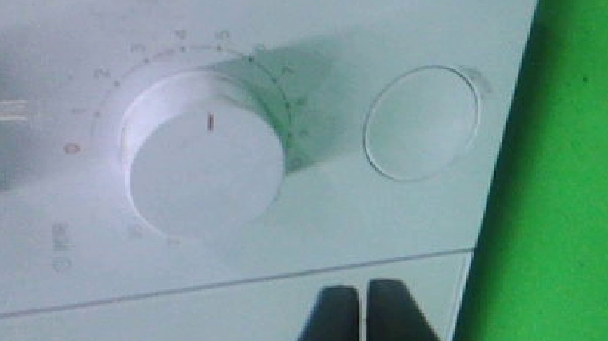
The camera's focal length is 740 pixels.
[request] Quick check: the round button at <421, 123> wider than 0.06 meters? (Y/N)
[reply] N
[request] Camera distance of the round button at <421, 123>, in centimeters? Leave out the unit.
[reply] 19.3
